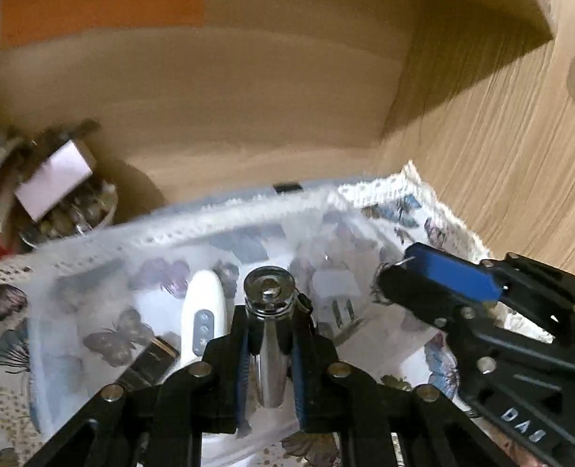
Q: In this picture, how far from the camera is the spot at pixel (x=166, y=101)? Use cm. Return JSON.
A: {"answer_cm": 26.3}
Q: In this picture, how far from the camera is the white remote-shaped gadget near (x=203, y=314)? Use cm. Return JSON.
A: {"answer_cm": 19.9}
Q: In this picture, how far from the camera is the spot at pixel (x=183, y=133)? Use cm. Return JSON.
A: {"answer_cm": 29.9}
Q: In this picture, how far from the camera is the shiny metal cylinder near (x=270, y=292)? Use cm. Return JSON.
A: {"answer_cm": 9.7}
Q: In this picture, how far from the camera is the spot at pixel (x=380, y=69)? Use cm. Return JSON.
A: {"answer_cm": 36.8}
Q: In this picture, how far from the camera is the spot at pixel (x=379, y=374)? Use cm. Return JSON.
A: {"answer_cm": 21.1}
